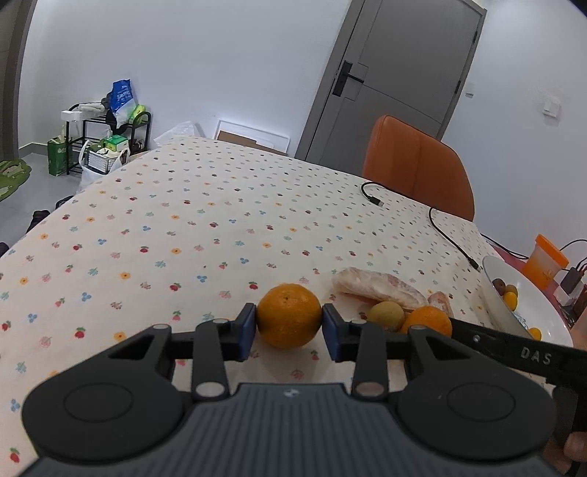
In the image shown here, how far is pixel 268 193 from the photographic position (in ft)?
1.107

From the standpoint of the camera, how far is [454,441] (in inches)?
1.46

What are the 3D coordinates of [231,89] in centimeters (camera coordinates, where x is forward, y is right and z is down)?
(143.3, -36.3, -94.0)

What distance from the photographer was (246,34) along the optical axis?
48.85 inches

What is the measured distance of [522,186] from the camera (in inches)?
34.24

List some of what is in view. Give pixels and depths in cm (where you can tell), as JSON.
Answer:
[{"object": "peeled pomelo segment", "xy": [378, 288], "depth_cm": 20.9}, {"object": "black cable", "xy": [445, 234]}, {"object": "orange-lidded cup", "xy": [547, 258]}, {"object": "orange", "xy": [288, 315], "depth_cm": 13.5}, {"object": "small green-yellow fruit", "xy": [386, 316], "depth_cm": 18.3}]

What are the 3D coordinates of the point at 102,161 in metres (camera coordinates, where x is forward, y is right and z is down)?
(1.201, -1.050, -0.467)

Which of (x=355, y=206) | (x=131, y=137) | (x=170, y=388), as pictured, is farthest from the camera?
(x=131, y=137)

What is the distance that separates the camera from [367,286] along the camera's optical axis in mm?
208

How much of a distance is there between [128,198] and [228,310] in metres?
0.162

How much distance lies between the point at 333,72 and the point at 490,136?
3.182 feet

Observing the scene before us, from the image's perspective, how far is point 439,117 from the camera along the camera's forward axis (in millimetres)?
1483

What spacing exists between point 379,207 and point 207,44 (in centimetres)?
155.6

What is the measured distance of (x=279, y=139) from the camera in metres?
1.590

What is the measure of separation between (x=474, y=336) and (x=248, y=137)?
64.81 inches

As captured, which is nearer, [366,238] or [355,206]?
[366,238]

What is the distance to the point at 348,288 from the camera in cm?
20.8

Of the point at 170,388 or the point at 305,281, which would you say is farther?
the point at 305,281
